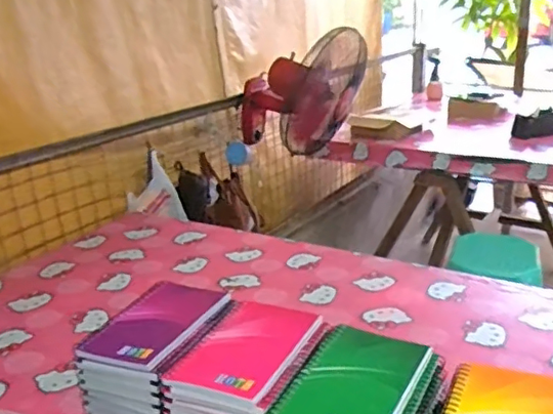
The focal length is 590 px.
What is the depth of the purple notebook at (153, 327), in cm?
54.3
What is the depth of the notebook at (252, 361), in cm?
49.6
